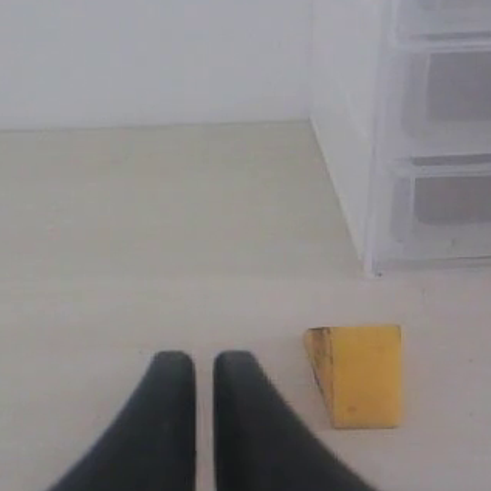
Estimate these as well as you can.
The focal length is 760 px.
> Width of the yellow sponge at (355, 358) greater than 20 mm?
yes
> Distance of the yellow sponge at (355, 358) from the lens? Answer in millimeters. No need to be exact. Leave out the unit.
358
